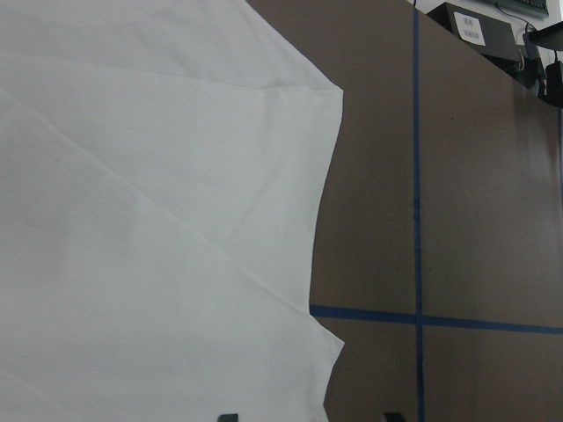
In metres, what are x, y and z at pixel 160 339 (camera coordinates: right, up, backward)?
(-0.084, -0.087, -0.283)

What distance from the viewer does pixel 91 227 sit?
271 millimetres

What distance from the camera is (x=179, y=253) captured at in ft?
0.987

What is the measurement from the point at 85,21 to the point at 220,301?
226mm

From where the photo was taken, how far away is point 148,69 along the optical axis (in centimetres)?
31.2

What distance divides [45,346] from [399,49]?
477 millimetres

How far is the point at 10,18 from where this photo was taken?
0.869 feet

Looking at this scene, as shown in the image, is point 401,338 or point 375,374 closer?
point 375,374

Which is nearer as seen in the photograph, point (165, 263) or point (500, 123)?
point (165, 263)

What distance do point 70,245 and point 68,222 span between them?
0.015m

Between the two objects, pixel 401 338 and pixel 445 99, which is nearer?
pixel 401 338

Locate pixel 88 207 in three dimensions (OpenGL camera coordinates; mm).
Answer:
(-129, 4, -272)

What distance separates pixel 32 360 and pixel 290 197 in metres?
0.224

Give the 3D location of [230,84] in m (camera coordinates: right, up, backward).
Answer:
(-0.044, 0.111, -0.352)

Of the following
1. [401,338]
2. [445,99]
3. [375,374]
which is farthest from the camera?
[445,99]

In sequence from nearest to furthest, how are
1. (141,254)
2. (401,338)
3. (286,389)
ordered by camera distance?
(141,254)
(286,389)
(401,338)

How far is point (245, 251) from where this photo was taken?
33.2 cm

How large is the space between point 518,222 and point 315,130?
38.1cm

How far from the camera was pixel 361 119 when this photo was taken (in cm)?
44.1

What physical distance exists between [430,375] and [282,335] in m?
0.198

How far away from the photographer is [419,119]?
1.639ft

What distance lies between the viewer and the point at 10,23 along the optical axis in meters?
0.265

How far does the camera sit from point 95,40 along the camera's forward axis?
0.964ft
